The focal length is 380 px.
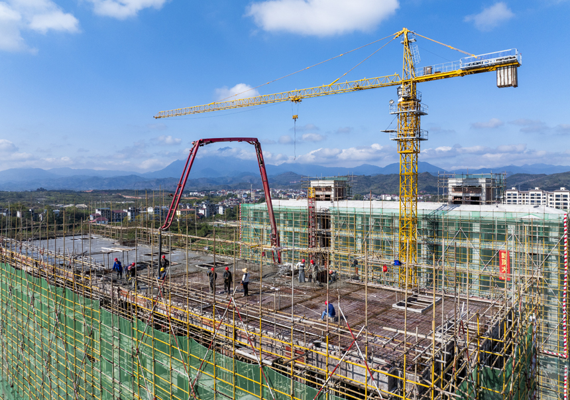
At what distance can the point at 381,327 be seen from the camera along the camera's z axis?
949 cm

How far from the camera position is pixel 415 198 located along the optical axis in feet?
90.2

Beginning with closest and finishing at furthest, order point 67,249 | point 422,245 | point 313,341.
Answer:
1. point 313,341
2. point 67,249
3. point 422,245

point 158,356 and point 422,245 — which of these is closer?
point 158,356

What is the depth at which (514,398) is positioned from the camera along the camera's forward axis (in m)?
11.6

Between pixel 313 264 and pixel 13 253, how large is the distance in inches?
606

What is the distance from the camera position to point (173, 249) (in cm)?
2598

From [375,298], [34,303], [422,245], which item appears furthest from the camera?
[422,245]

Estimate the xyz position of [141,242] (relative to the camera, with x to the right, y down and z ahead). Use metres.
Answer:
(-10.85, 3.21, 28.56)

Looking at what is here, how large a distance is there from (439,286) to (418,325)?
1551 centimetres

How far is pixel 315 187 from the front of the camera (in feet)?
123

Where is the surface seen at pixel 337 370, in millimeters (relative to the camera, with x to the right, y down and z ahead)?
(1147, 3707, 8219)

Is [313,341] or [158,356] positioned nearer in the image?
[313,341]

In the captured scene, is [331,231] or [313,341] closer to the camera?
[313,341]

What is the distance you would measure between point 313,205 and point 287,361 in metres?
20.9

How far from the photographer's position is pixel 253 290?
48.8 ft

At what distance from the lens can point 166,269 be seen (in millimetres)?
17719

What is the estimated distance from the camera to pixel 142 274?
17.7 m

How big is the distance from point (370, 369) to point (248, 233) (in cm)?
2858

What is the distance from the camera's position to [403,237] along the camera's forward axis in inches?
1075

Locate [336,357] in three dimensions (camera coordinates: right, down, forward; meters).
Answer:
(1.03, 3.17, 7.58)

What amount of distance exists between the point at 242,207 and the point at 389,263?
23.2 metres

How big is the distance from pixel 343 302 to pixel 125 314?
7781mm
